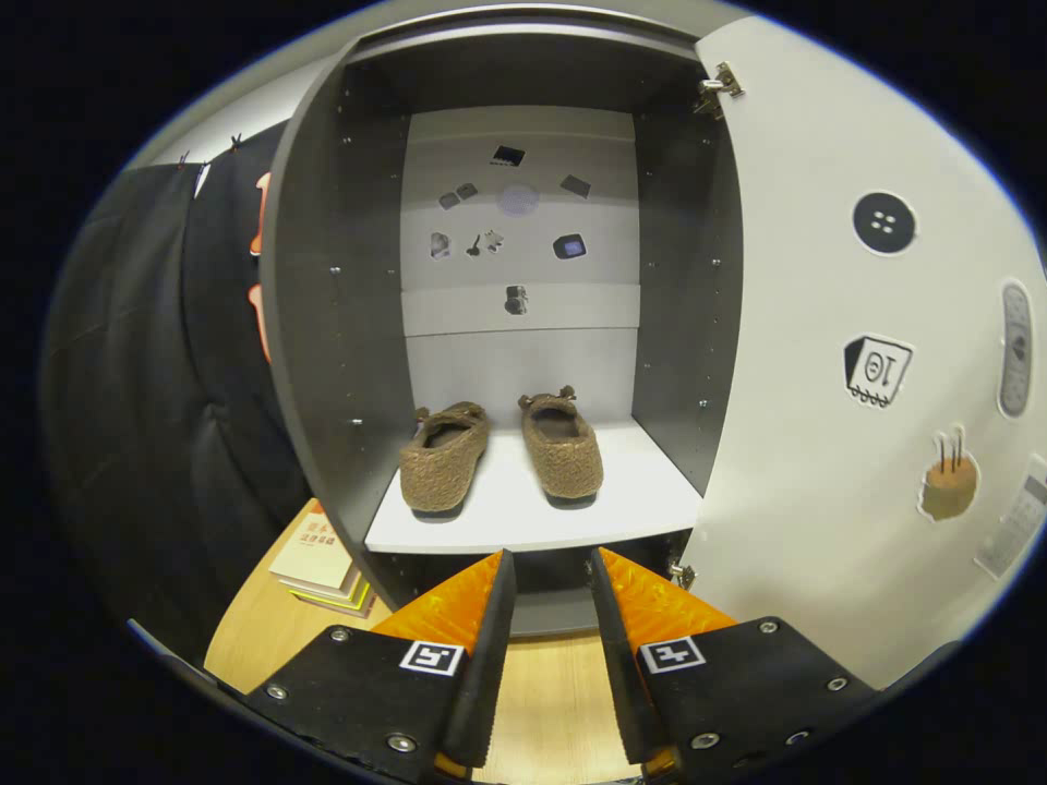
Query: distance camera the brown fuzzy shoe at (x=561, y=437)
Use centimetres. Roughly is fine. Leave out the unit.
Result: 36
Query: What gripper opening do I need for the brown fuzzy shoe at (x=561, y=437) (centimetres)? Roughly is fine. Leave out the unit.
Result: 7
